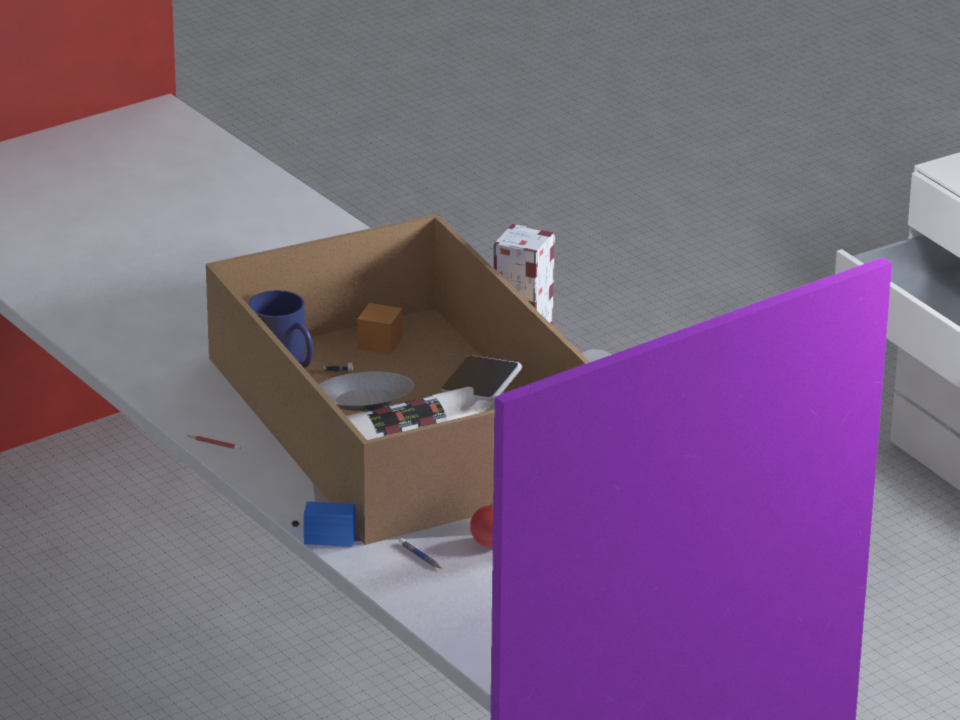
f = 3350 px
depth from camera for the block at column 329, row 524
Give it in m. Answer: Approximately 4.81 m
Estimate the depth separation of point column 952, row 296 relative to the plate at column 366, row 389. Give it in m. Answer: Approximately 1.01 m
Point column 902, row 135 and point column 416, row 291: which of them is farther from the lens? Answer: Point column 902, row 135
Let me know the depth of point column 382, row 210. Give it in m. Answer: Approximately 7.13 m
